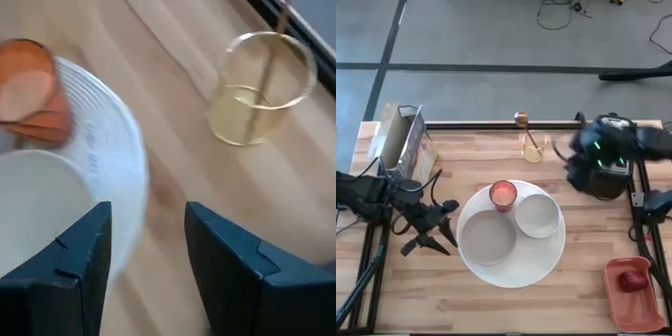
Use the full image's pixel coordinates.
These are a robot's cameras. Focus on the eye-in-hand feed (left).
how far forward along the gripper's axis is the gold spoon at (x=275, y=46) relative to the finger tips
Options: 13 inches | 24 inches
13 inches
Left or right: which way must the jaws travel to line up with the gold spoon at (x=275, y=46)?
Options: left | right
right
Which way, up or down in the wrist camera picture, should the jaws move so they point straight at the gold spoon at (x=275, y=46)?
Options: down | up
up
